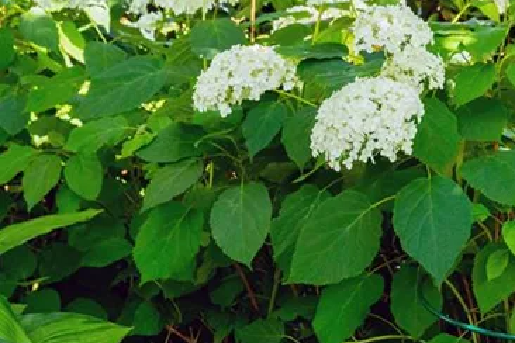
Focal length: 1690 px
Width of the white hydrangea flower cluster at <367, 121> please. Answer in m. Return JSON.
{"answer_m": 0.15}

